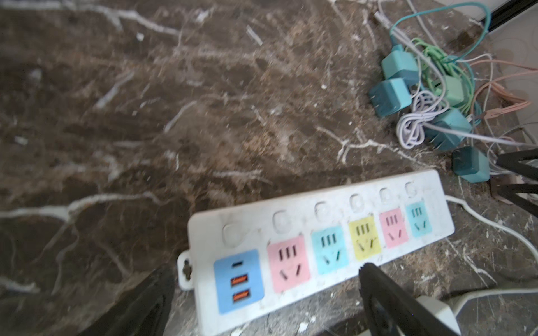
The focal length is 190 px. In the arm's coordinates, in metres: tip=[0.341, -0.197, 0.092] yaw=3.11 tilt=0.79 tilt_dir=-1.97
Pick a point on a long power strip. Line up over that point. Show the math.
Long power strip: pixel (273, 250)
Spot straight below the gripper: (241, 258)
Error right in the picture: about 0.026 m
Error up in the picture: about 0.005 m
Picture right, in the arm's axes = (cos(yaw), sin(yaw)) = (cos(3.11), sin(3.11)) = (-1.000, 0.032)
Picture up, in the arm's axes = (-sin(yaw), cos(yaw)) = (-0.032, -1.000)
Move = error right * picture right + error up * picture up = 0.026 * (-1.000, 0.032) + 0.005 * (-0.032, -1.000) = (-0.026, -0.004) m
Goal = tip + move = (0.341, -0.197) + (-0.026, -0.004) = (0.315, -0.201) m
Distance to move = sqrt((-0.026)^2 + (-0.004)^2) = 0.026 m
Lined up before moving (within 0.02 m)? 0.026 >= 0.02, so no
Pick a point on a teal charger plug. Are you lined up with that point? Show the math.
Teal charger plug: pixel (389, 95)
Spot straight below the gripper: (241, 258)
Error right in the picture: about 0.195 m
Error up in the picture: about 0.176 m
Picture right, in the arm's axes = (cos(yaw), sin(yaw)) = (cos(3.11), sin(3.11)) = (-1.000, 0.032)
Picture up, in the arm's axes = (-sin(yaw), cos(yaw)) = (-0.032, -1.000)
Move = error right * picture right + error up * picture up = 0.195 * (-1.000, 0.032) + 0.176 * (-0.032, -1.000) = (-0.201, -0.170) m
Goal = tip + move = (0.341, -0.197) + (-0.201, -0.170) = (0.140, -0.367) m
Distance to move = sqrt((-0.201)^2 + (-0.170)^2) = 0.263 m
Lined up (within 0.02 m)? 0.263 >= 0.02, so no
